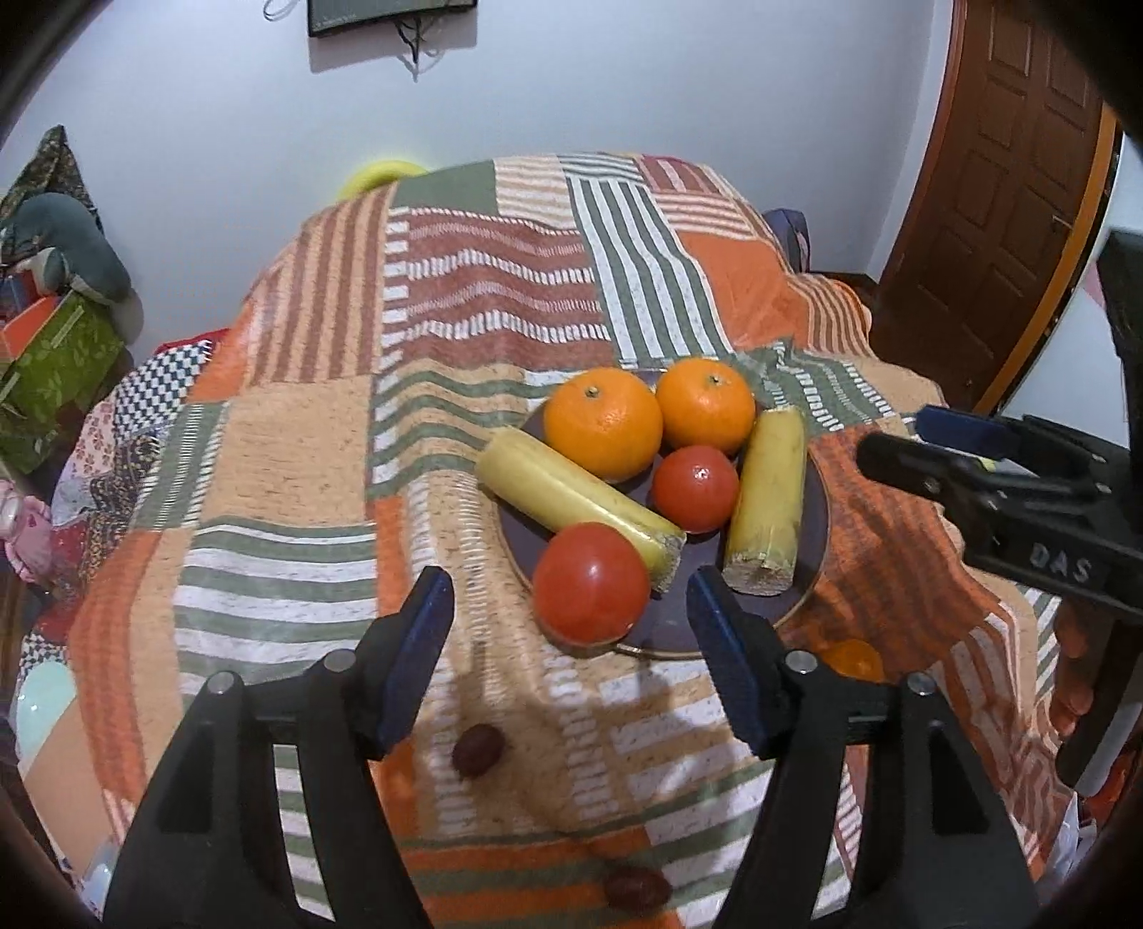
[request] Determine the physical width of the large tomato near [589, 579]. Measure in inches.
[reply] around 1.8 inches
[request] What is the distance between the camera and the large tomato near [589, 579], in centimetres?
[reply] around 16.0 centimetres
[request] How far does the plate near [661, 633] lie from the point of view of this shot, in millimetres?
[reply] around 188 millimetres
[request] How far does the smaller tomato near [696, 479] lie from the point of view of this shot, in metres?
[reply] around 0.215 metres
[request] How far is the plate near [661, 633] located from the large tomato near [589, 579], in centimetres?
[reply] around 5.7 centimetres
